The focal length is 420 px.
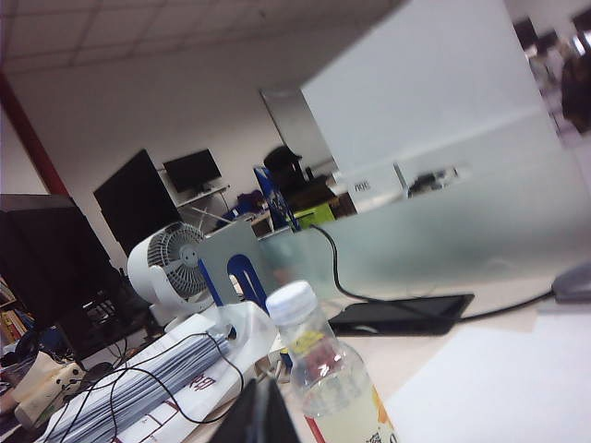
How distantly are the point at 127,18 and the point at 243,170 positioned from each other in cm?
183.8

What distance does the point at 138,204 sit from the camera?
1.697 m

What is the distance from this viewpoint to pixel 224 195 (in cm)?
451.2

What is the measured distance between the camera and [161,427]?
2.079 ft

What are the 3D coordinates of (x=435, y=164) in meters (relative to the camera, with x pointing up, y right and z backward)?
(0.107, 0.261, -0.814)

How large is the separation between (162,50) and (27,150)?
6.038 feet

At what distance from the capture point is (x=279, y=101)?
533.2cm

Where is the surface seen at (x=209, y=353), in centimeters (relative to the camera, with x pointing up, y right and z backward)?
(-24.3, -16.7, -76.5)

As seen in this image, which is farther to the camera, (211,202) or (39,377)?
(211,202)

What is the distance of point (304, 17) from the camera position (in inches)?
211.56

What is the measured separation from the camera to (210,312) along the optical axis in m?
0.993

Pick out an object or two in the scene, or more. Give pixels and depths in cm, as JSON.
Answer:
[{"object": "bottle", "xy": [332, 378], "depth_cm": 33.0}]

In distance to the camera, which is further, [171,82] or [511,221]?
[171,82]

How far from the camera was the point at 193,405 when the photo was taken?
25.80 inches

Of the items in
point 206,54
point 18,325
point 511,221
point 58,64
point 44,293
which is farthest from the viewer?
point 206,54

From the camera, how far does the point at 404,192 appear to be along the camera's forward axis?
921 mm

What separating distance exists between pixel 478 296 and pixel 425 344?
128mm

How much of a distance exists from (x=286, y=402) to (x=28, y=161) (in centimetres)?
338.6
